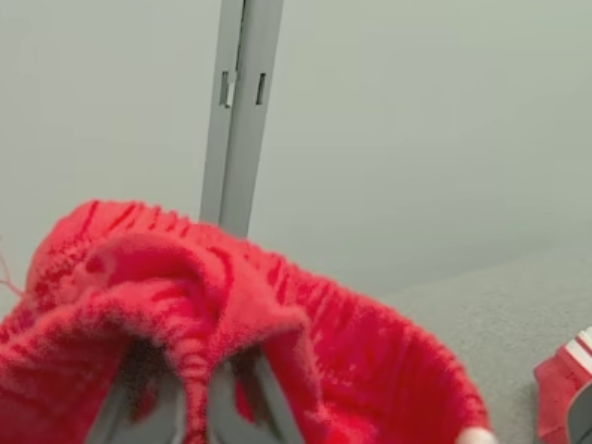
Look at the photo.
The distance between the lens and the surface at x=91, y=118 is 68.3cm.
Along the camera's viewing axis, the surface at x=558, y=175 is 134.2cm out.
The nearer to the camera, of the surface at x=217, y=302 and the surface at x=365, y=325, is the surface at x=217, y=302.
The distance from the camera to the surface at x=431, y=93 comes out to 102.7cm.
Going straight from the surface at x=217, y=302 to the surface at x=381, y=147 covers 91.7cm.
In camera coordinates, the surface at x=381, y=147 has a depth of 99.8cm.
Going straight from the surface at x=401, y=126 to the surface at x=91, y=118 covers 46.1cm.
